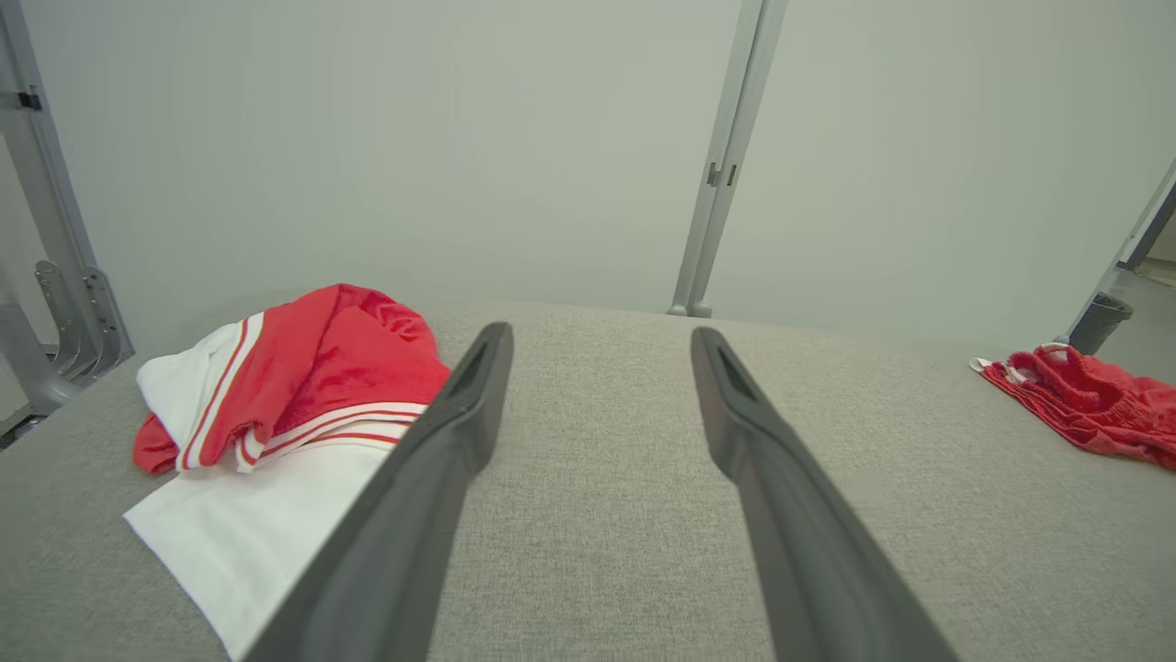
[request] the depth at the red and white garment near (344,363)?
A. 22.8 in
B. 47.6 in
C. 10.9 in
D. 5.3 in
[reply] C
